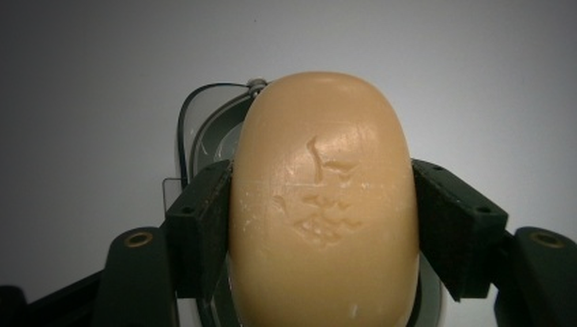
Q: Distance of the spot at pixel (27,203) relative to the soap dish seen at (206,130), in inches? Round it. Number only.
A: 4
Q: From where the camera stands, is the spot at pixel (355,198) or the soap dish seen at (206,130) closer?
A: spot at pixel (355,198)
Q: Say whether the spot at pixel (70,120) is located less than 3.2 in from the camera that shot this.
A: no
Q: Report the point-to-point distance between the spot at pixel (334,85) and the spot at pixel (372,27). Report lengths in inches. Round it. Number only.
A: 7
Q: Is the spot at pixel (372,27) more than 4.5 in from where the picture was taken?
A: yes
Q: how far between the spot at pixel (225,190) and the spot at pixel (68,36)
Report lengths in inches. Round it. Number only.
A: 9
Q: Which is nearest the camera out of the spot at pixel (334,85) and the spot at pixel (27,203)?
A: spot at pixel (334,85)
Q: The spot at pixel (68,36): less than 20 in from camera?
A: yes
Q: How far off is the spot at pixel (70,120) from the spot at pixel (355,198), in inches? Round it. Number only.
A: 8
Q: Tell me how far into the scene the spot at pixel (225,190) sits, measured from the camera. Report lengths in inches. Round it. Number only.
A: 3
